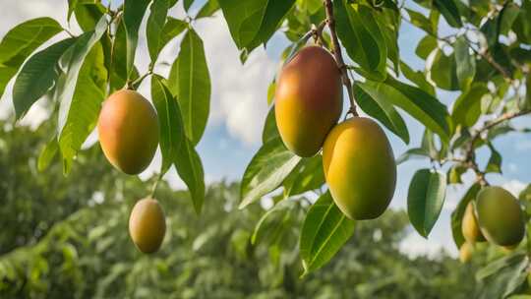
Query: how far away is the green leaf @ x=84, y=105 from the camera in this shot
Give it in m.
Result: about 1.19 m
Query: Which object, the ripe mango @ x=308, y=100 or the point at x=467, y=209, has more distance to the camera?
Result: the point at x=467, y=209
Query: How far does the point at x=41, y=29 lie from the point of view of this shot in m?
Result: about 1.25 m
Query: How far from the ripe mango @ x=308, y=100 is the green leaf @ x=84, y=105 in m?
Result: about 0.30 m
